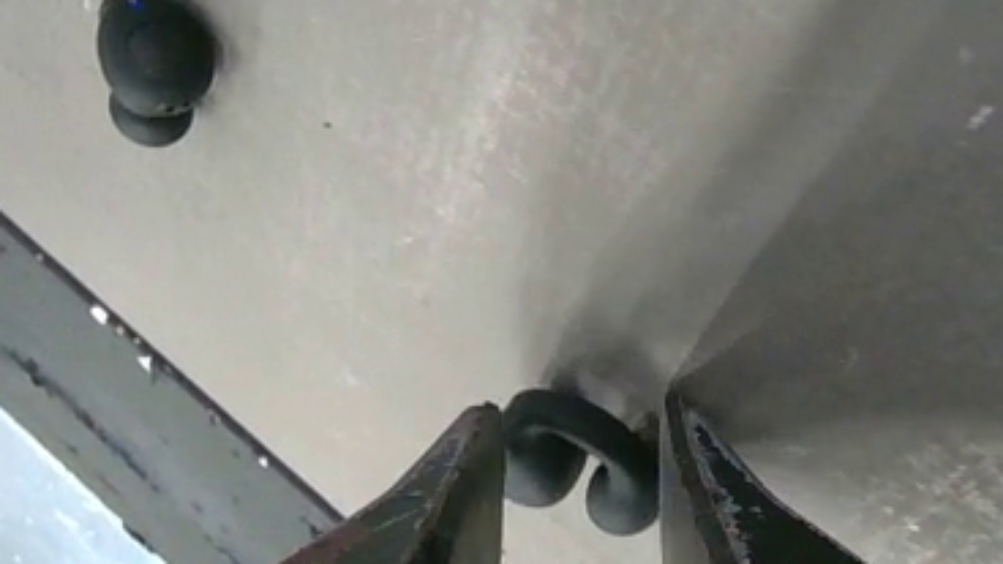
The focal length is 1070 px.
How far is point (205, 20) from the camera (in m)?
0.160
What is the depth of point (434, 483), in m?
0.111
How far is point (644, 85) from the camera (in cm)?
11.8
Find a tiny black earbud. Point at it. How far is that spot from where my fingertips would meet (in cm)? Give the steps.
Where the fingertips would meet: pixel (583, 434), depth ≈ 14.9 cm
Tiny black earbud: pixel (153, 42), depth ≈ 15.5 cm
Forward = object depth - fingertip depth = 15.5 - 14.9 = 0.6 cm
Right of the fingertips ≈ -6.3 cm
Down from the fingertips ≈ -5.6 cm
Straight-line distance = √(forward² + right² + down²) = √(0.6² + (-6.3)² + (-5.6)²) = 8.5 cm
